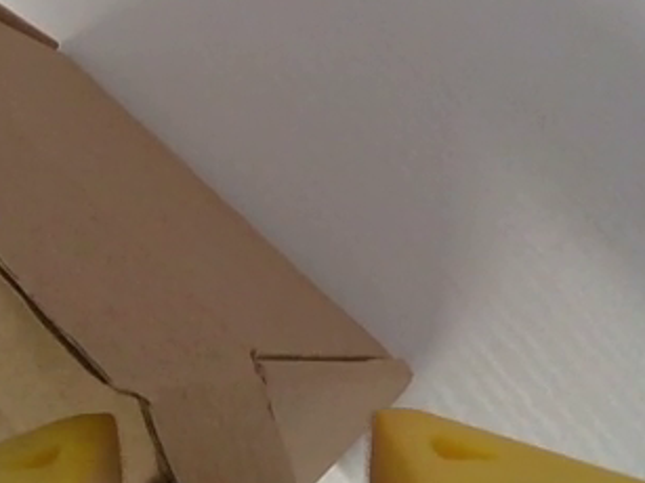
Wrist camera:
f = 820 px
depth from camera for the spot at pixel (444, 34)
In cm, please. roughly 22.1 centimeters
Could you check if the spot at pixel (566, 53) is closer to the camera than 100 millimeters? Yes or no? no
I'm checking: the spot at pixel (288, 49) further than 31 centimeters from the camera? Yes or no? no
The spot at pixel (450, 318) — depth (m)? roughly 0.215 meters
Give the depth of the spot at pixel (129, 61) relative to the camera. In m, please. roughly 0.243 meters
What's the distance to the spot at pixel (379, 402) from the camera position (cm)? roughly 20.0 centimeters
